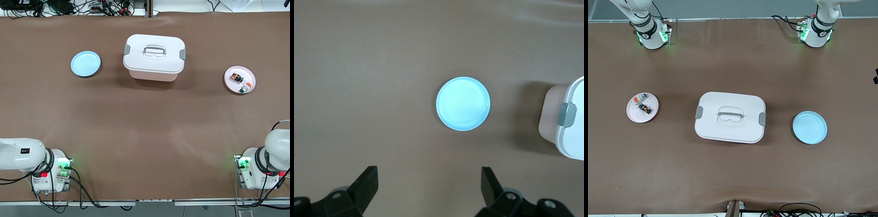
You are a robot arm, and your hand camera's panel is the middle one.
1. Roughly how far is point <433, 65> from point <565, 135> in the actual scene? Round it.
Roughly 18 inches.
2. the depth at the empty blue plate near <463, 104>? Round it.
Depth: 24 inches.
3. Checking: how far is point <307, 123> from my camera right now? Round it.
About 24 inches.
